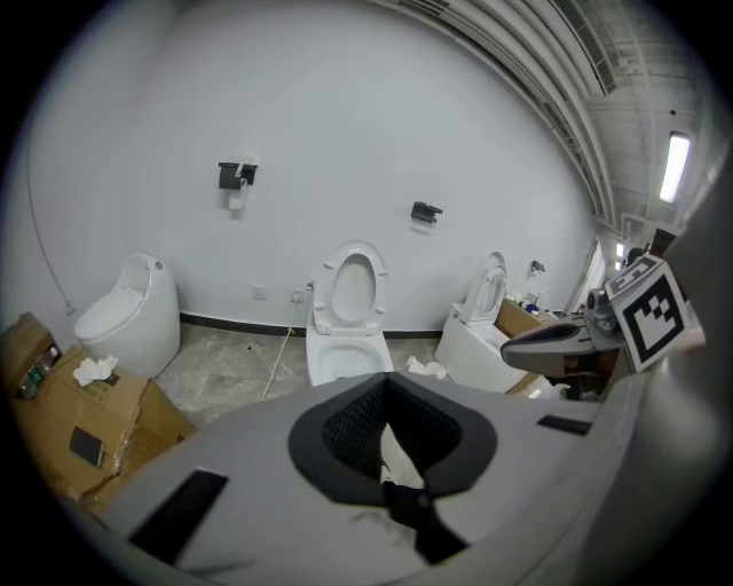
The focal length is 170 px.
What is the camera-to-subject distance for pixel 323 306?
74.7 centimetres

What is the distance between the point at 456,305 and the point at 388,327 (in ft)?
1.886

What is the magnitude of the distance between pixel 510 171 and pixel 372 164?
122.5 cm

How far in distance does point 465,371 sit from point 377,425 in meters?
1.269

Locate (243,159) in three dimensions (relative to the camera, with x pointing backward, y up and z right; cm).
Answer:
(-64.6, 68.1, -71.8)

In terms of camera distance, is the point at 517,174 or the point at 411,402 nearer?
the point at 411,402

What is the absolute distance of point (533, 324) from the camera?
0.992 m

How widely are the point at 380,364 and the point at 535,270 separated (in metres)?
2.279

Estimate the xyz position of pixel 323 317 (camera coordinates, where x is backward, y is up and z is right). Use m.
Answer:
(-0.768, -0.138, -0.255)

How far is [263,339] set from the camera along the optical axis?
3.520ft

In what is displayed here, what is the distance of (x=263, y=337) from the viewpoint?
42.95 inches

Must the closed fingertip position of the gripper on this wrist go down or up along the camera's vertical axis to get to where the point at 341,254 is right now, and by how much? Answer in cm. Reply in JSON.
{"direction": "up", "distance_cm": 19.9}

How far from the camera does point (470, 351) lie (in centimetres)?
105.5

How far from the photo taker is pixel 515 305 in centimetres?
115.8

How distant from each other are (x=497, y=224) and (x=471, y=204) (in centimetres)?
37.9

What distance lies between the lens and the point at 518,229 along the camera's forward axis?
137.8cm

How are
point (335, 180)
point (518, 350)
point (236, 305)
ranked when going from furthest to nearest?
point (236, 305) → point (335, 180) → point (518, 350)

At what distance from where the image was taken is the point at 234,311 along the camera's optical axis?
0.987 meters

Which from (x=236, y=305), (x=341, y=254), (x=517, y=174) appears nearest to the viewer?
(x=341, y=254)

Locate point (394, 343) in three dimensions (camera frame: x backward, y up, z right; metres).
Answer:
(-1.434, -0.484, 0.136)

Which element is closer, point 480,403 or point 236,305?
point 480,403

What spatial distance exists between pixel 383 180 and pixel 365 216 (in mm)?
242

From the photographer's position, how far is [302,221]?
2.955ft

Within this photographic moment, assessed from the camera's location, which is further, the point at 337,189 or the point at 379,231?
the point at 379,231

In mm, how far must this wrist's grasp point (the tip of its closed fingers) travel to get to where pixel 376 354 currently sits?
712

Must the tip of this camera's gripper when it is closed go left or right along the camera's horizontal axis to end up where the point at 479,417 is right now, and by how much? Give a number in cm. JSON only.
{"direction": "right", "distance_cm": 3.2}

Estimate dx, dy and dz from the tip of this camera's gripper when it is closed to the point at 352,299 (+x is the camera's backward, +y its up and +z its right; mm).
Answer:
(-731, -4, -139)
